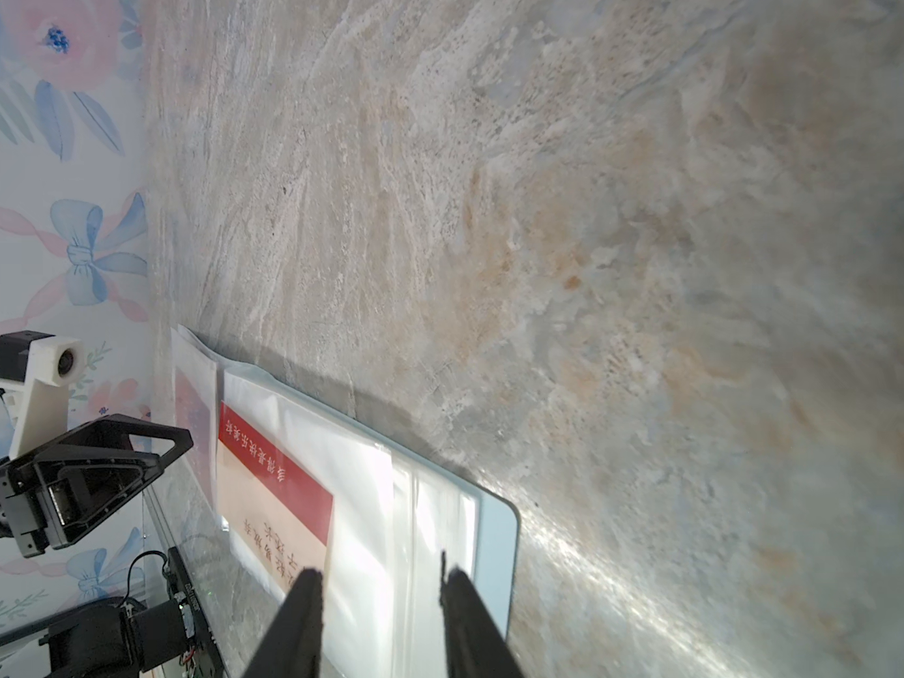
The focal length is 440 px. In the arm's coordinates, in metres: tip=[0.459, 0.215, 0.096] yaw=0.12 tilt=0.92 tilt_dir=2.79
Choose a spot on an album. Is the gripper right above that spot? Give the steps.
Album: at (493, 541)
Where the gripper would land: (581, 486)
Offset right in the picture: about -0.036 m
Offset up in the picture: about -0.033 m
Picture right, in the arm's axes = (cos(yaw), sin(yaw)) = (cos(0.12), sin(0.12)) = (0.993, 0.120)
Picture up, in the arm's axes = (-sin(yaw), cos(yaw)) = (-0.120, 0.993)
Move = offset right * picture right + offset up * picture up = -0.036 * (0.993, 0.120) + (-0.033) * (-0.120, 0.993) = (-0.032, -0.037) m
New position = tip + move = (0.459, 0.215) + (-0.032, -0.037) = (0.427, 0.178) m
Distance to move = sqrt((-0.032)^2 + (-0.037)^2) = 0.049 m
Lined up (within 0.02 m)? 0.049 >= 0.02, so no
